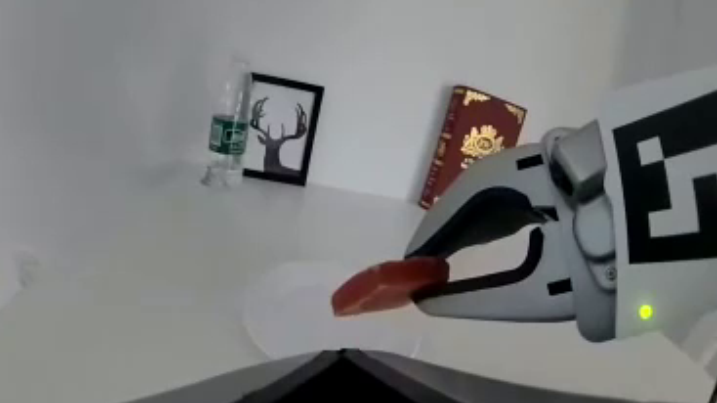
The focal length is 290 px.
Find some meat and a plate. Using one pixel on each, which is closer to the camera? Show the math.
Meat: at (383, 280), depth: about 16.4 cm
Plate: at (284, 310), depth: about 25.6 cm
Compare the depths: 16.4 < 25.6
Closer to the camera: meat
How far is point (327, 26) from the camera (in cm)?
52.6
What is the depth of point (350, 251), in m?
0.386
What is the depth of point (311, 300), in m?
0.276
